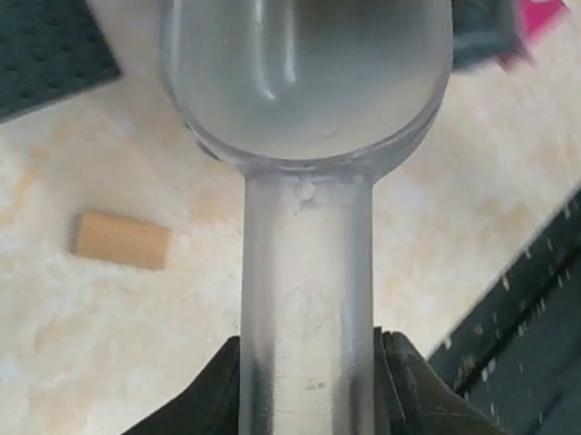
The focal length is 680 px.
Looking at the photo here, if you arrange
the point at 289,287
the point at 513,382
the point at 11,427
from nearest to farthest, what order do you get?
the point at 289,287
the point at 11,427
the point at 513,382

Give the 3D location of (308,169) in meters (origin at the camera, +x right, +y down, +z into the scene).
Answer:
(0.004, -0.009, 0.127)

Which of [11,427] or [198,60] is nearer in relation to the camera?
[198,60]

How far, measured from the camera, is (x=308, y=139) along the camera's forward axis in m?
0.124

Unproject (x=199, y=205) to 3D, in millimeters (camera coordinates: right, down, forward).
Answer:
(-55, -7, 423)

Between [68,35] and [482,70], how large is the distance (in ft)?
0.981

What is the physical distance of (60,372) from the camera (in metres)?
0.377

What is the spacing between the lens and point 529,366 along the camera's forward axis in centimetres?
49.3

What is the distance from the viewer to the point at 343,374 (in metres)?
0.117

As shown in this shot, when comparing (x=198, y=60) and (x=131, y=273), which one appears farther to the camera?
(x=131, y=273)

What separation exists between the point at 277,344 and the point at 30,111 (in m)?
0.318

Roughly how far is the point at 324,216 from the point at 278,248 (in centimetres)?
1.0

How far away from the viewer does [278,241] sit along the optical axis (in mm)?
124

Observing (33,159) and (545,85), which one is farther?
(545,85)

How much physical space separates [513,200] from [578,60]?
145 mm

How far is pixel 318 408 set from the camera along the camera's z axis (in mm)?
114

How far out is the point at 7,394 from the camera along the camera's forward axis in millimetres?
366

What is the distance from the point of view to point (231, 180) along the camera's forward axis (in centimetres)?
43.3

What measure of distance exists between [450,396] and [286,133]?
0.054m

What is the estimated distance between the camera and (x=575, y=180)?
0.542 metres

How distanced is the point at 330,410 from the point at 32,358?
0.987 feet

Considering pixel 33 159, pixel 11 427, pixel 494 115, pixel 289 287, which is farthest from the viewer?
pixel 494 115

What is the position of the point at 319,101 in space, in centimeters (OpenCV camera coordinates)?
(0.5, -2.1, 12.4)
